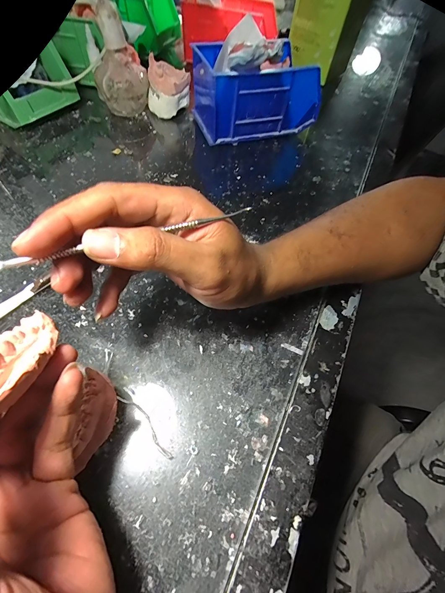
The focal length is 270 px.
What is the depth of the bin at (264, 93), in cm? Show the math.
Edge pixels: (194, 93), (321, 93)
Real size ≈ 18.8 cm
Size in pixels = 321 - 194 = 127 px
Distance = focal length × real size / size in pixels = 270 × 18.8 / 127 = 40.0 cm
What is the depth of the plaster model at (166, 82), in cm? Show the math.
Edge pixels: (166, 62), (163, 119)
Real size ≈ 8.9 cm
Size in pixels = √((166 - 163)² + (119 - 62)²) = 57 px
Distance = focal length × real size / size in pixels = 270 × 8.9 / 57 = 42.2 cm
